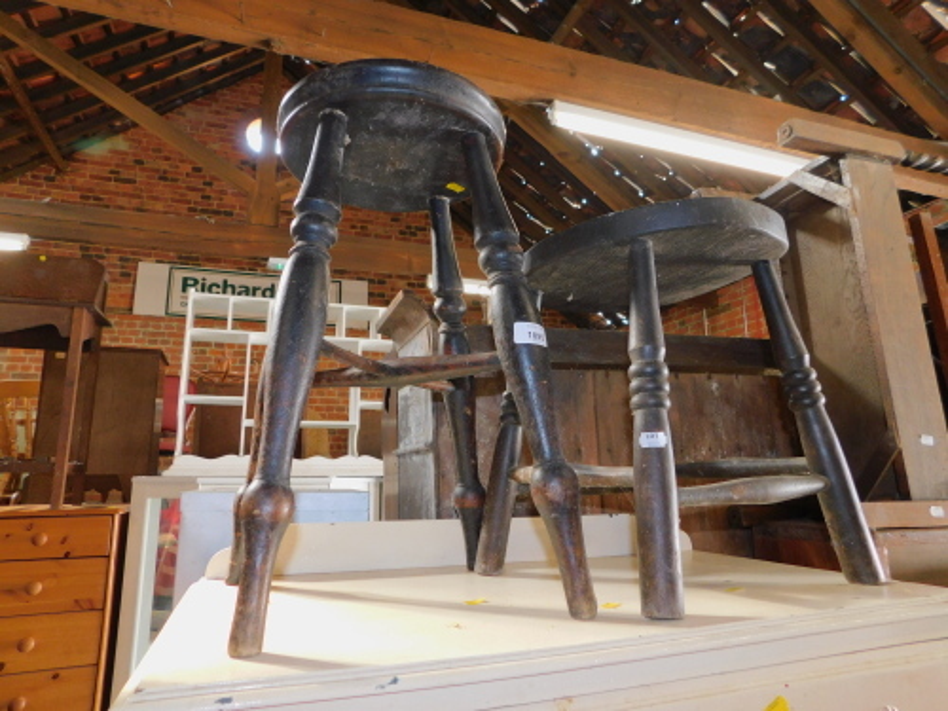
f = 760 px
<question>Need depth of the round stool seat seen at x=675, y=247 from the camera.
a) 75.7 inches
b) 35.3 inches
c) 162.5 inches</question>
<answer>b</answer>
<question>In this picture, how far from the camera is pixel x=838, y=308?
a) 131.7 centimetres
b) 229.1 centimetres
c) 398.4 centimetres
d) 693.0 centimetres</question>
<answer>a</answer>
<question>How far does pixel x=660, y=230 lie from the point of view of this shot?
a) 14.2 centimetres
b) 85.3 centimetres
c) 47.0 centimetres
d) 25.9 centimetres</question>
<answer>b</answer>
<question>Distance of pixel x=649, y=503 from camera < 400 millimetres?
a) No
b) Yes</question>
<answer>a</answer>
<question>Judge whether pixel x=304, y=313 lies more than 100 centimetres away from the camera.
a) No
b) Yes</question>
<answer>a</answer>
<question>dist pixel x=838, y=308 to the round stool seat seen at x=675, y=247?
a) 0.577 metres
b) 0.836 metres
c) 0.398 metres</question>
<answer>a</answer>
